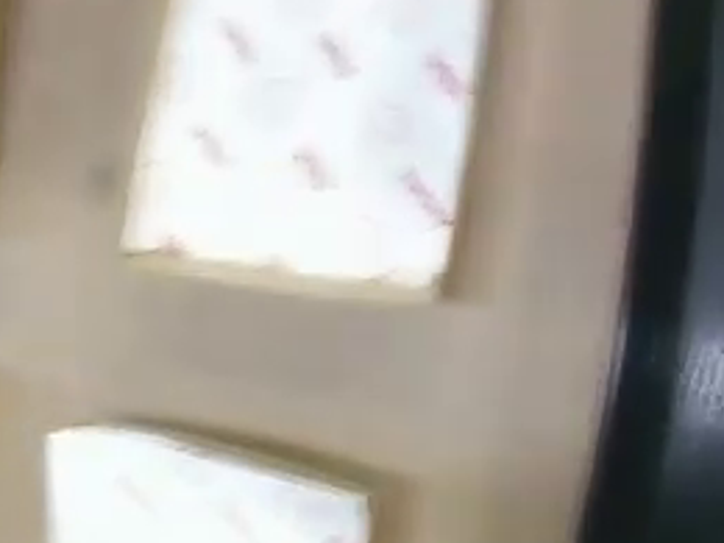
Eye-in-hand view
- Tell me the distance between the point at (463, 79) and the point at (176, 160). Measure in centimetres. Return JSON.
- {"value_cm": 12.0}
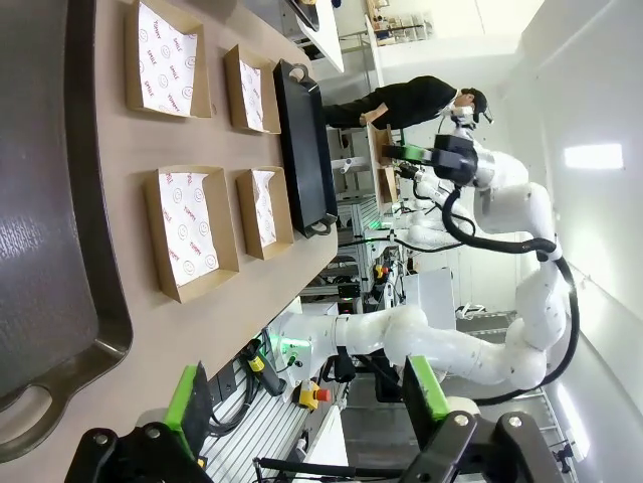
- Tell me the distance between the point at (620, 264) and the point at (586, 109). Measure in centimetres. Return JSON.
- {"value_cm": 131.3}
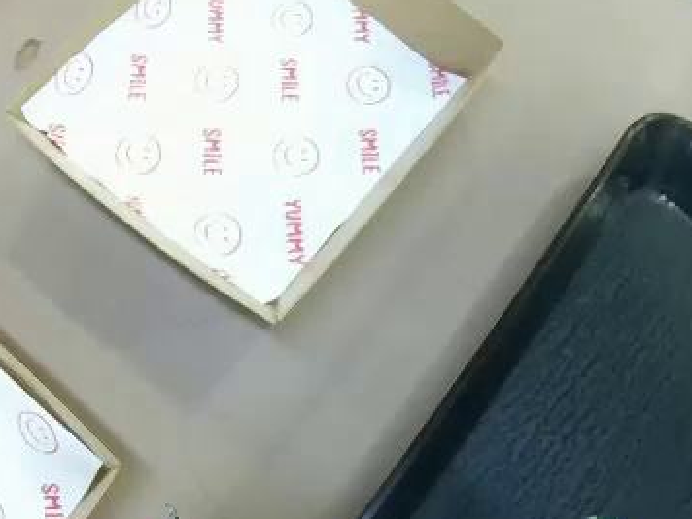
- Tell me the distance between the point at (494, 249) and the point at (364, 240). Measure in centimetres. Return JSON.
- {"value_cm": 5.0}
